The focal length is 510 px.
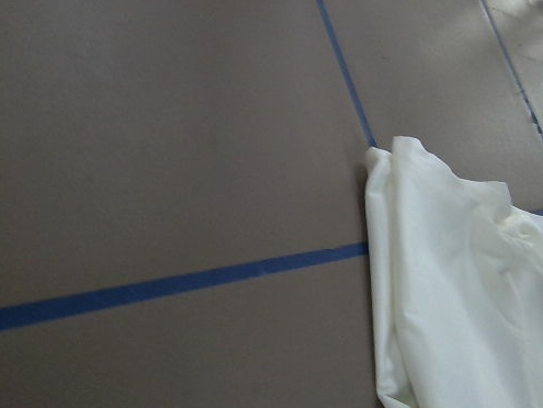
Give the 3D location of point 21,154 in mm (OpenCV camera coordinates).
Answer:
(-129, -26, 258)

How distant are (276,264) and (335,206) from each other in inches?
3.29

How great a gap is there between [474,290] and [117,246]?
0.333 meters

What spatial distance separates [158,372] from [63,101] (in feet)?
0.519

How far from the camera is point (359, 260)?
15.38 inches

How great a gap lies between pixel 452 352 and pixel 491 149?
29.1 cm

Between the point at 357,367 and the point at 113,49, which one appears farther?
the point at 357,367

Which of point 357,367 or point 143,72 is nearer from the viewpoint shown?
point 143,72

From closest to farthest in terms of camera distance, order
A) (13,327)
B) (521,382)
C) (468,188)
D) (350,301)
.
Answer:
(13,327) → (350,301) → (521,382) → (468,188)

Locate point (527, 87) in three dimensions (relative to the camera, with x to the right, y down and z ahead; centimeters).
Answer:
(37.4, -17.1, 76.2)

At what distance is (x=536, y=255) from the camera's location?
0.534 metres

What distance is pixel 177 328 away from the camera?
0.277 metres

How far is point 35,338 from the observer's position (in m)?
0.231

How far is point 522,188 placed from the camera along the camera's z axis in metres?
0.623

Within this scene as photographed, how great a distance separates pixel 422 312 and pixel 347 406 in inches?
4.52

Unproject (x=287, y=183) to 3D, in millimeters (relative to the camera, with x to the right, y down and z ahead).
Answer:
(12, -15, 372)

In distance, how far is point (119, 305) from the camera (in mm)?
261

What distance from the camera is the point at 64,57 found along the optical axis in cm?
29.4

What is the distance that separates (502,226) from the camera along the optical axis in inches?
20.49

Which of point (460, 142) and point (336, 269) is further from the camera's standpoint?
point (460, 142)

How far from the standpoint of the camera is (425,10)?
63.6 centimetres

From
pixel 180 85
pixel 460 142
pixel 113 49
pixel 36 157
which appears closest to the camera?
pixel 36 157

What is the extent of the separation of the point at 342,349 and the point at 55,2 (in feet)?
0.941
